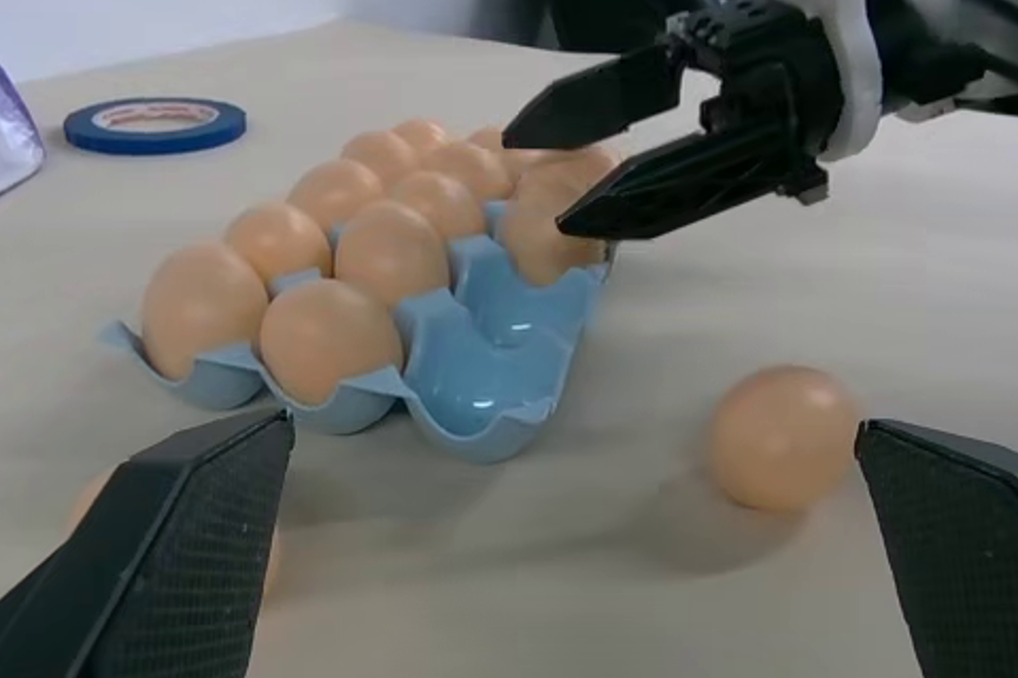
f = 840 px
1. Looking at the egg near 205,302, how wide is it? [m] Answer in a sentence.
My estimate is 0.040 meters.
